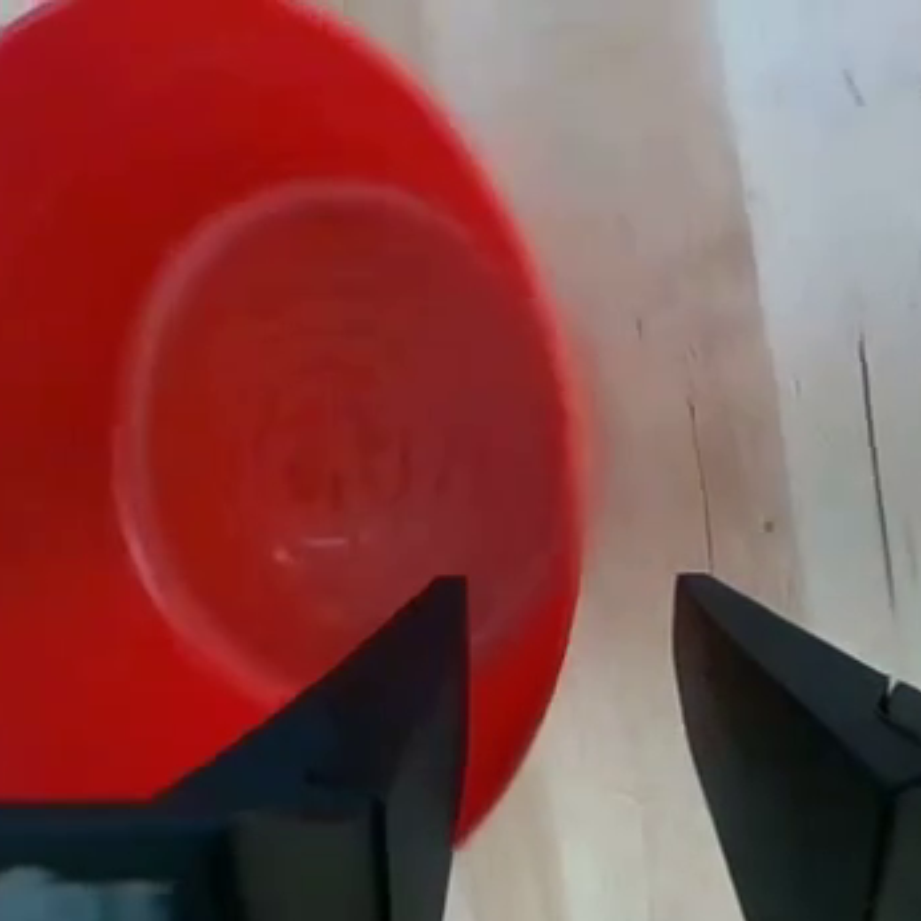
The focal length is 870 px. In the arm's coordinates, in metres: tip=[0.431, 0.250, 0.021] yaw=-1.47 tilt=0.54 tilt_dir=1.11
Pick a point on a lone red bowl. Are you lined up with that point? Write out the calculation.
Lone red bowl: pixel (208, 400)
Spot straight below the gripper: (644, 589)
Offset right in the picture: about -0.079 m
Offset up in the picture: about 0.027 m
Picture right, in the arm's axes = (cos(yaw), sin(yaw)) = (cos(-1.47), sin(-1.47)) = (0.101, -0.995)
Picture up, in the arm's axes = (-sin(yaw), cos(yaw)) = (0.995, 0.101)
Move = offset right * picture right + offset up * picture up = -0.079 * (0.101, -0.995) + 0.027 * (0.995, 0.101) = (0.019, 0.081) m
Target = tip + move = (0.431, 0.250) + (0.019, 0.081) = (0.450, 0.331) m
Length of the move = sqrt(0.019^2 + 0.081^2) = 0.083 m
Lined up (within 0.02 m)? 0.083 >= 0.02, so no
